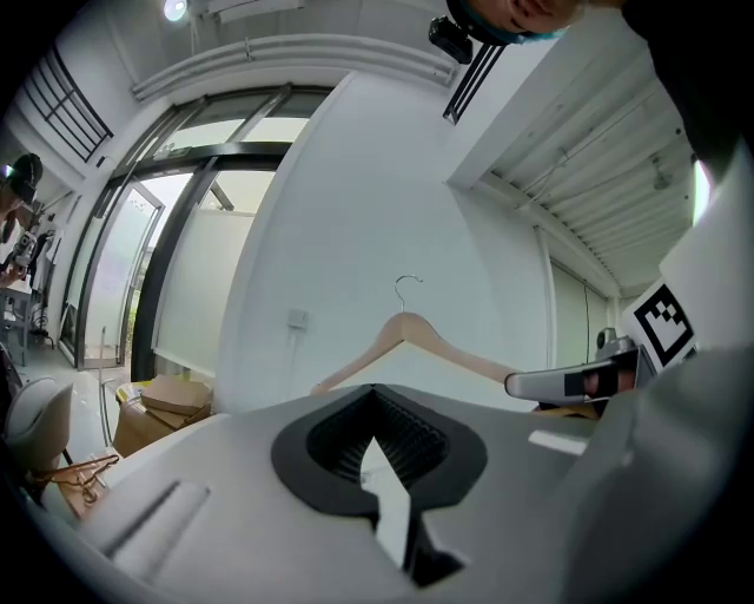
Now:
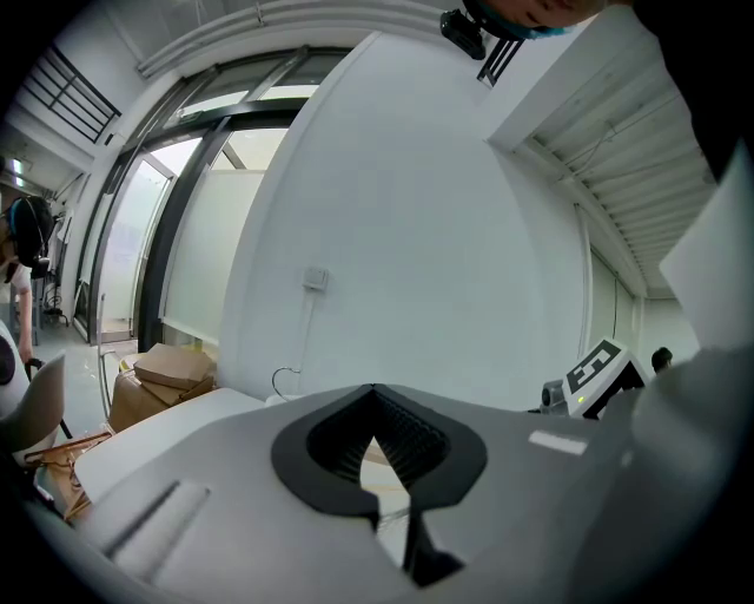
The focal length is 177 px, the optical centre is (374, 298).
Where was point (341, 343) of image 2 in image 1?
[321, 373]
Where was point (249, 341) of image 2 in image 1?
[243, 373]
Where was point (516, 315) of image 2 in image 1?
[476, 338]
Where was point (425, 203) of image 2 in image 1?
[389, 249]
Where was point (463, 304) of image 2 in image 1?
hidden
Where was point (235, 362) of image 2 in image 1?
[230, 391]
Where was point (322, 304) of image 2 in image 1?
[303, 341]
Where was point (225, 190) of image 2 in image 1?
[216, 231]
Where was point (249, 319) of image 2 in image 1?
[242, 353]
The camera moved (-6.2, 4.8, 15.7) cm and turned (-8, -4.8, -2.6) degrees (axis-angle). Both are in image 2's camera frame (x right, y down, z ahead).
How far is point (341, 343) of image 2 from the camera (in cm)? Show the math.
Match in image 1: (321, 373)
Lens distortion: small
With the camera's turn undone = (321, 373) rotated by (8, 4.8, 2.6) degrees = (336, 342)
Parallax in x = 336 - 341 = -5 px, too small to triangulate
Estimated depth ~ 69.5 cm
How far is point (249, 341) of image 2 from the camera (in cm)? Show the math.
Match in image 1: (243, 373)
Lens distortion: too large to triangulate
Estimated depth ~ 64.8 cm
